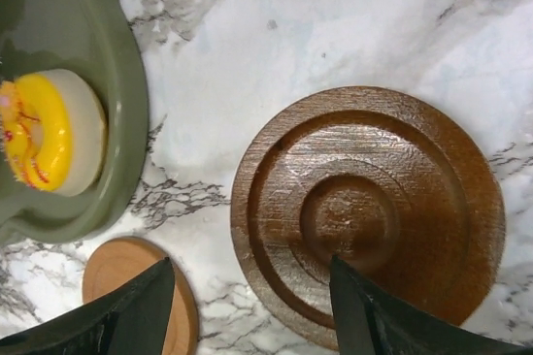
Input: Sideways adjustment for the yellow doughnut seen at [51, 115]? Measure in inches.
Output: Best guess: 4.0 inches to the left.
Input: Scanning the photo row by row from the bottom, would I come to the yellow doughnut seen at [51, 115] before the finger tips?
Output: No.
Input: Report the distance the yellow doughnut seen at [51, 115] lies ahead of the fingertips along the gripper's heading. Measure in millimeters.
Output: Close to 81 millimeters.
